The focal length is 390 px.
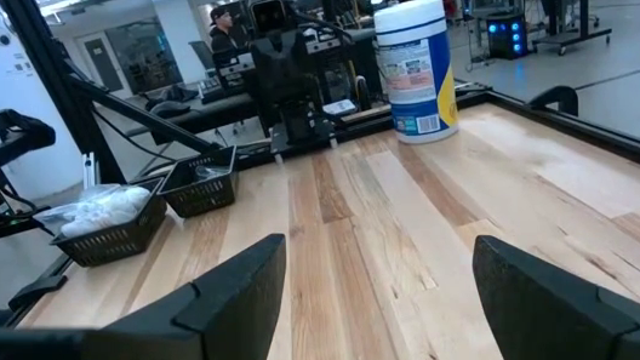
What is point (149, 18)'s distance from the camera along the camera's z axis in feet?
15.191

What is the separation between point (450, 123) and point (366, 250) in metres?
0.319

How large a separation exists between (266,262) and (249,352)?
0.72 inches

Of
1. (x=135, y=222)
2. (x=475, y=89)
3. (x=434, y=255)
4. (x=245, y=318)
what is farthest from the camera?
(x=475, y=89)

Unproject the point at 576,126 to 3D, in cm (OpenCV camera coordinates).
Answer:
(35.4, -7.4, 52.0)

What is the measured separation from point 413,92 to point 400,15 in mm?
115

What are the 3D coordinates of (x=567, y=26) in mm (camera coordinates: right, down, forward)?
(3037, -1887, 4630)

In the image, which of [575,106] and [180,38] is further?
[180,38]

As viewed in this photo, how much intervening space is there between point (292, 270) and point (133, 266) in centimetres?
23.5

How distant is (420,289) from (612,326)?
0.292m

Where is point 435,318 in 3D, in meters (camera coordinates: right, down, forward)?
(0.091, 0.109, 0.303)

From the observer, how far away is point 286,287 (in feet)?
1.280

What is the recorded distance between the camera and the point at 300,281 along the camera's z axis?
1.288ft

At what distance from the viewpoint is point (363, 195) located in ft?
1.736

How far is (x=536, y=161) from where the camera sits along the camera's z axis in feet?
1.594

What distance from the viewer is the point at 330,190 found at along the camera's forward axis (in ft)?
1.863

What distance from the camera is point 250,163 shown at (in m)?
0.756

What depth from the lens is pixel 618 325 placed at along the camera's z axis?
57mm

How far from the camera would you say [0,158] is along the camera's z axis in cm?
71.7

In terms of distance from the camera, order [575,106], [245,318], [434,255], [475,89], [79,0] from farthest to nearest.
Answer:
[79,0]
[475,89]
[575,106]
[434,255]
[245,318]

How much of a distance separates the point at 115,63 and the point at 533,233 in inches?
205.00

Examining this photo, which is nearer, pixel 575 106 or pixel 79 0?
pixel 575 106

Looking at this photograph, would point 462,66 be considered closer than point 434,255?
No
